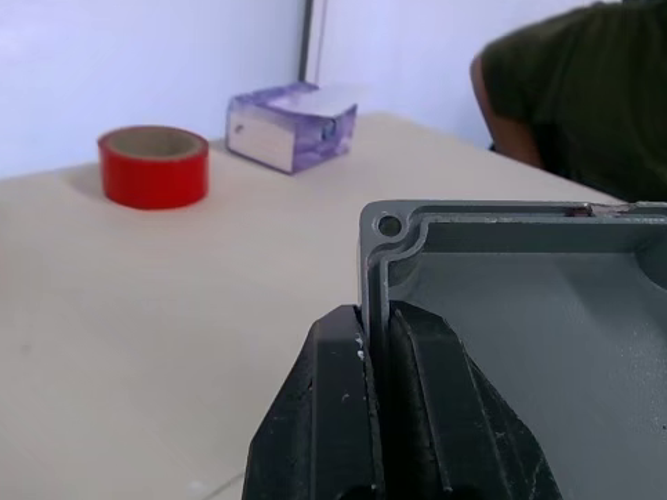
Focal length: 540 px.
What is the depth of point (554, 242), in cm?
10.6
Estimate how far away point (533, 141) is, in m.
0.94
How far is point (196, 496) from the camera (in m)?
0.25
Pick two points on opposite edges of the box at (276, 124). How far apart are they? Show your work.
Physical span ≈ 14.5 cm
Endpoints: (228, 116), (351, 137)
Apparent span = √((351 - 228)² + (137 - 116)²) = 125 px
